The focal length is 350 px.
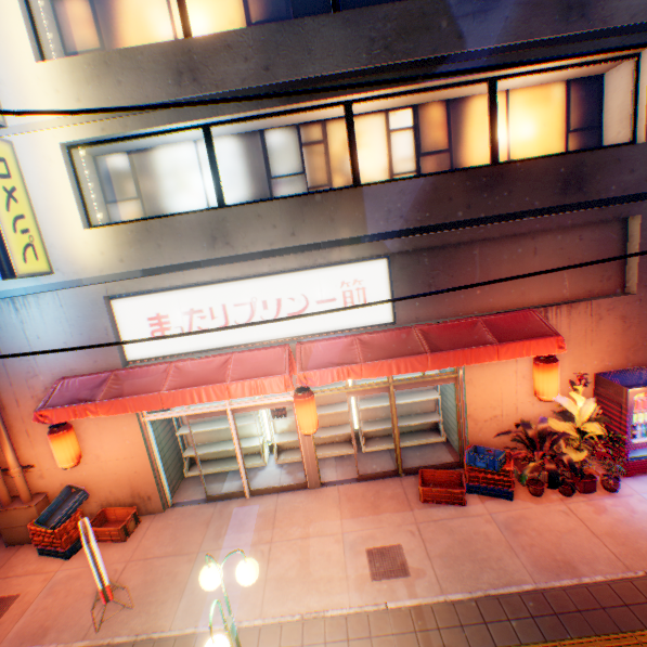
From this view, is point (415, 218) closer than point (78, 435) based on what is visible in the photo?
Yes

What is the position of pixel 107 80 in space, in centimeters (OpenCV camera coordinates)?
(-402, -452, 637)

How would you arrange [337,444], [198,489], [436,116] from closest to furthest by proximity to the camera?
[436,116] → [198,489] → [337,444]

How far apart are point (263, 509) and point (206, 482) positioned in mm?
2192

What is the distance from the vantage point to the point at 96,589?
6.59 m

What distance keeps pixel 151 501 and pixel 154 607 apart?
8.75 feet

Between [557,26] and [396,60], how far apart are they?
9.76 ft

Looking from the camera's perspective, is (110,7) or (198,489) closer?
(110,7)

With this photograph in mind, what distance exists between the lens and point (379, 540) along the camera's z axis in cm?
683

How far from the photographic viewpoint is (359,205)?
700 cm

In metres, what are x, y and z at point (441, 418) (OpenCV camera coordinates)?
(3.24, 2.62, 9.62)

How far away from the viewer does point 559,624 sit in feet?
16.6

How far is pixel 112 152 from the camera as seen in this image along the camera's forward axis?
7.48 m

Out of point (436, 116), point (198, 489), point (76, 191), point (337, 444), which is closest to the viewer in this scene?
point (76, 191)

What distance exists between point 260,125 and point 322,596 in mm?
9028

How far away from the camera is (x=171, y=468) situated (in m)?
9.06

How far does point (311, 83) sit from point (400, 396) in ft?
25.2

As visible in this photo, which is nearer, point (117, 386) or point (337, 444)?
point (117, 386)

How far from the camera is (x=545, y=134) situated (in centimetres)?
778

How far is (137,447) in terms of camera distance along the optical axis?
802cm

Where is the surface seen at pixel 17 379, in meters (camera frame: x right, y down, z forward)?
(-6.82, 1.25, 7.59)

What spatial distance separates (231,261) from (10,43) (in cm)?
545

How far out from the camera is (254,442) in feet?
32.0
